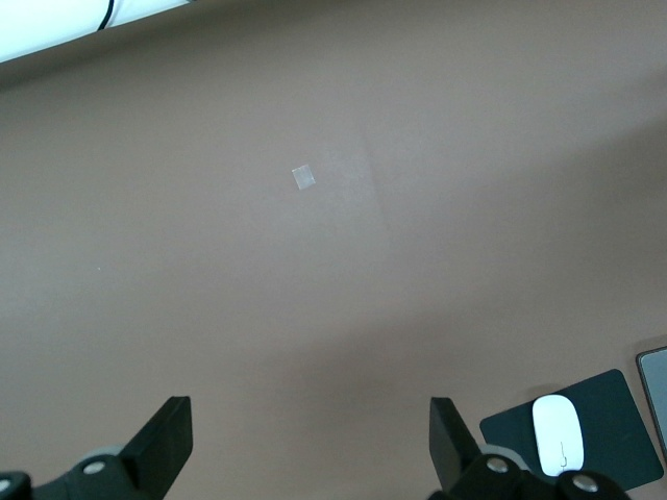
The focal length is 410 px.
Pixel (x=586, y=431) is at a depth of 54.8 cm.
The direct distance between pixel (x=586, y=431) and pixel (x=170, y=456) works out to 60.2 cm.
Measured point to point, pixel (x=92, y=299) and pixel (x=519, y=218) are 61.9 cm apart.
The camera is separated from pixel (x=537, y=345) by 55.1 cm.
